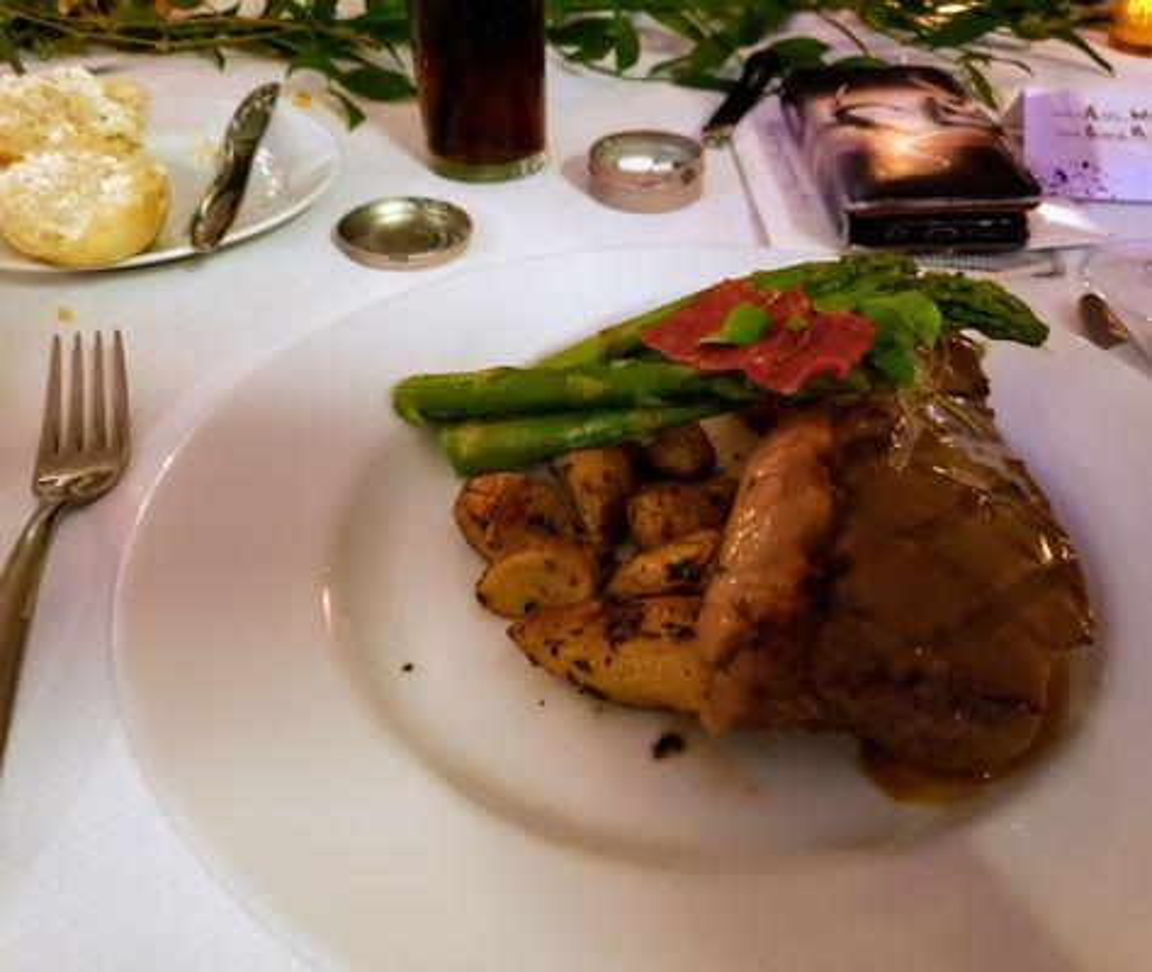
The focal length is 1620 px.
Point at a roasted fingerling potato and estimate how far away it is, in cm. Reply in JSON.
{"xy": [620, 650], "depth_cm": 45.0}
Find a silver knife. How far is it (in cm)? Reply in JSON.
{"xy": [234, 168], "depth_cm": 65.6}
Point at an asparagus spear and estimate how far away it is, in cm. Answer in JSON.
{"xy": [759, 278], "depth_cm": 54.0}
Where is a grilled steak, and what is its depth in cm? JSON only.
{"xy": [895, 579], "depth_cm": 43.1}
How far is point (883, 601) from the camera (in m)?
0.43
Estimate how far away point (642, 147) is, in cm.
68.7
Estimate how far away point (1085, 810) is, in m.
0.41
